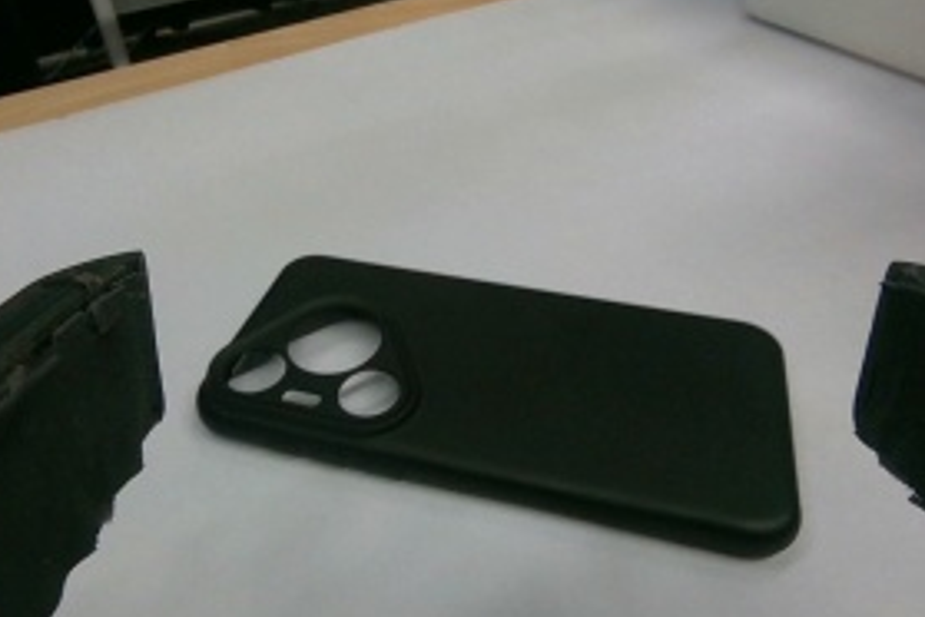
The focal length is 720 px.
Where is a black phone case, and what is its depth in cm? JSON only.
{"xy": [595, 409], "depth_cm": 19.9}
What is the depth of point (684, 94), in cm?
36.7
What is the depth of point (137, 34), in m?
1.99
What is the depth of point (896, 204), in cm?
28.8
